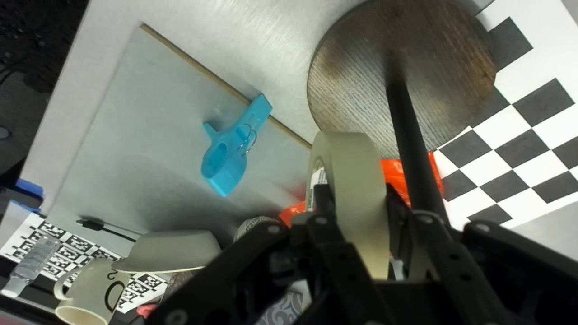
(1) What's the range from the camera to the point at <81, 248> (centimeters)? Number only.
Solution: 61.4
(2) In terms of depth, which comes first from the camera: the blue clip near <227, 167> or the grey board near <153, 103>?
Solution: blue clip
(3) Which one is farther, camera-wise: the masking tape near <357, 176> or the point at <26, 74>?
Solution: point at <26, 74>
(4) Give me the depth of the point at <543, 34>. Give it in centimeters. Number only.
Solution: 28.4
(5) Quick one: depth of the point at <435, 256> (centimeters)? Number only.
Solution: 9.8
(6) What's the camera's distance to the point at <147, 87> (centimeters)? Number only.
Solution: 36.2
